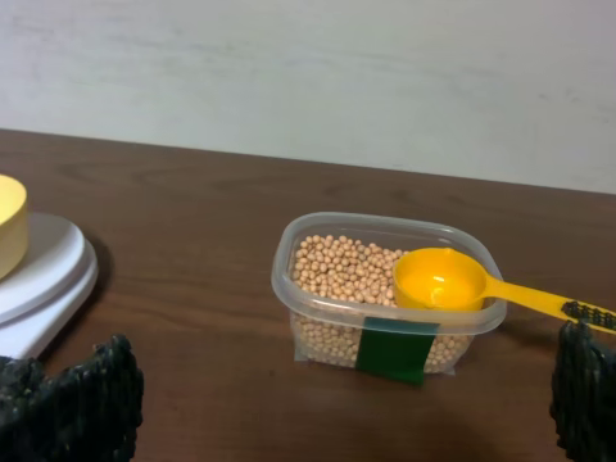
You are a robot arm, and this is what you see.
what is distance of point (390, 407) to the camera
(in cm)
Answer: Approximately 27.3 cm
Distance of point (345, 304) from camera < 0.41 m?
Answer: Yes
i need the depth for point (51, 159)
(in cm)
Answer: Approximately 57.1 cm
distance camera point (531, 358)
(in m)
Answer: Approximately 0.312 m
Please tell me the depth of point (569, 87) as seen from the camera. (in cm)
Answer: Approximately 54.3 cm
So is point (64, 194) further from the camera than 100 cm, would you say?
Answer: No
